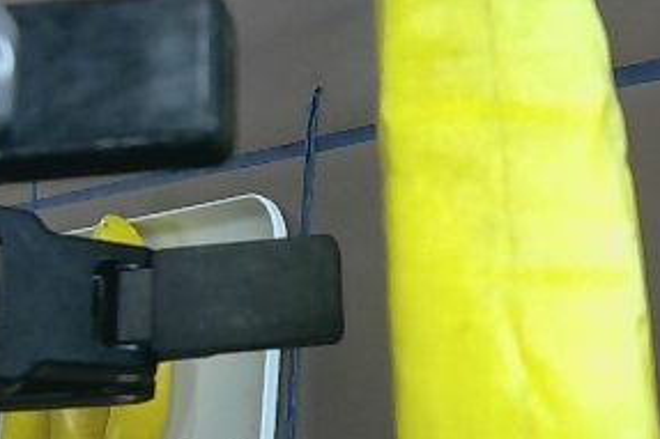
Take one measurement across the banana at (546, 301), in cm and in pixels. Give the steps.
Physical span: about 2.8 cm
Endpoints: (392, 316), (644, 292)
Span in the image = sqrt((644 - 392)^2 + (316 - 292)^2) = 253 px
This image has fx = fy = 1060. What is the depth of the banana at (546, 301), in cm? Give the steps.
Distance = focal length * physical span / span in the image = 1060 * 2.8 / 253 = 11.7 cm
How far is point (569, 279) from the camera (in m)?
0.115
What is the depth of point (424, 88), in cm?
12.0
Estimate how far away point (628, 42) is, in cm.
49.1
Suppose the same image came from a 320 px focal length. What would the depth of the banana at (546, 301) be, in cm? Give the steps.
Distance = focal length * physical span / span in the image = 320 * 2.8 / 253 = 3.5 cm
